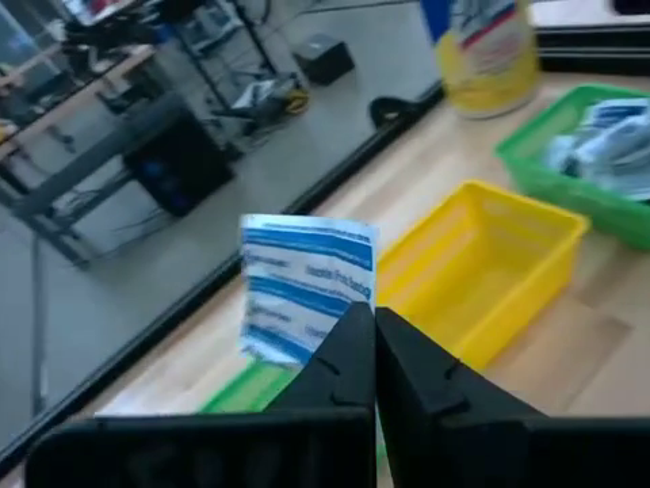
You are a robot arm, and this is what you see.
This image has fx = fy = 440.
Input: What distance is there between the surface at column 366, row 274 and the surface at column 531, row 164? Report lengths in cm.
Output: I'd say 29.3 centimeters.
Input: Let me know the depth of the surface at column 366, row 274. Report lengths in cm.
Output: 12.7 centimeters from the camera.
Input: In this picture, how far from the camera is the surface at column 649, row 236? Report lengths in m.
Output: It's roughly 0.309 meters from the lens.
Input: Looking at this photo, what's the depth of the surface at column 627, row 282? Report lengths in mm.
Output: Close to 311 millimeters.
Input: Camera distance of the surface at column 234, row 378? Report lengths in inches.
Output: Around 13.2 inches.
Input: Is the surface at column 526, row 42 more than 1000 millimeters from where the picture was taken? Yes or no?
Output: No.
